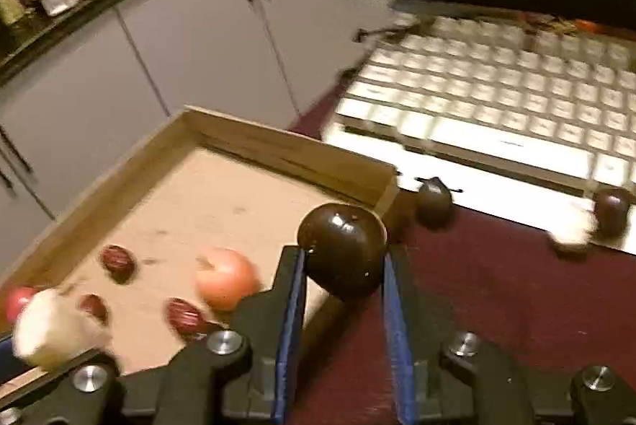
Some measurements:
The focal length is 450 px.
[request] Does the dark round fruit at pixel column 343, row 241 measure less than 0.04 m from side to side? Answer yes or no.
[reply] Yes.
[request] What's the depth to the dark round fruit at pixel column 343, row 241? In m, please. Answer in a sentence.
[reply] The dark round fruit at pixel column 343, row 241 has a depth from the camera of 0.115 m.
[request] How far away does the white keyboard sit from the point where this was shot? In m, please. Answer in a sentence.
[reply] The white keyboard lies at roughly 0.306 m from the camera.
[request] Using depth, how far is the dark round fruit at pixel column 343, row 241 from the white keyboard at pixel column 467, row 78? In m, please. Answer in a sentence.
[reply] The 3D distance between the dark round fruit at pixel column 343, row 241 and the white keyboard at pixel column 467, row 78 comes to 0.224 m.
